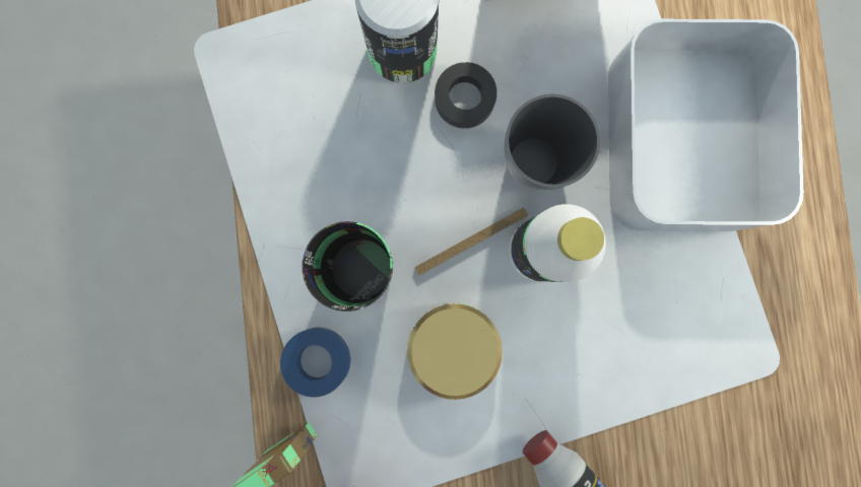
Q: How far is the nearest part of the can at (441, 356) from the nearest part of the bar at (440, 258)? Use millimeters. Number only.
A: 33
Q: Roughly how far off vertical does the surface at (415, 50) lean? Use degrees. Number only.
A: 0
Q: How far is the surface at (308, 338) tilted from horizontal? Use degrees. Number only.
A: 0
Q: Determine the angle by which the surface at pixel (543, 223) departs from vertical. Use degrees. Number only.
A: 28
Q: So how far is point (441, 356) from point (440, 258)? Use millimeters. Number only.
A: 93
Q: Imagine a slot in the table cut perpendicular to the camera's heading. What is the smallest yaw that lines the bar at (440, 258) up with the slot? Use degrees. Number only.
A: 29
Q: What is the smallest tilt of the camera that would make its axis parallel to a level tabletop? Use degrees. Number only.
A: 87
